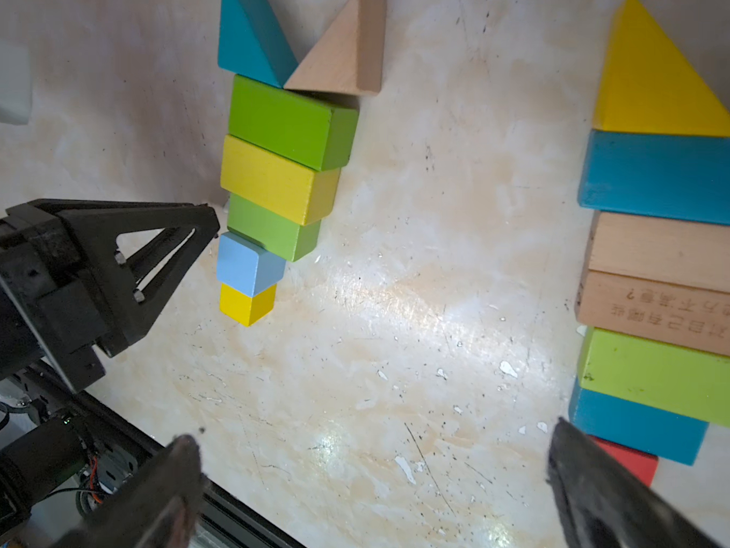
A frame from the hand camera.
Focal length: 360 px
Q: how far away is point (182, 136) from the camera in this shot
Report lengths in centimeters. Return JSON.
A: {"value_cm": 24.8}
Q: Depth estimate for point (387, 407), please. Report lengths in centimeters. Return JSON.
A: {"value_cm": 24.6}
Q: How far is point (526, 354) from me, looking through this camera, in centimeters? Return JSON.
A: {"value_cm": 19.5}
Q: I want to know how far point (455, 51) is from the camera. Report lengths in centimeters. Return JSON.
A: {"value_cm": 16.3}
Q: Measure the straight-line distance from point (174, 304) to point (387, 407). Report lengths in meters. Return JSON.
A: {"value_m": 0.192}
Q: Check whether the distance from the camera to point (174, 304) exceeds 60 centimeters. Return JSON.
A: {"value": false}
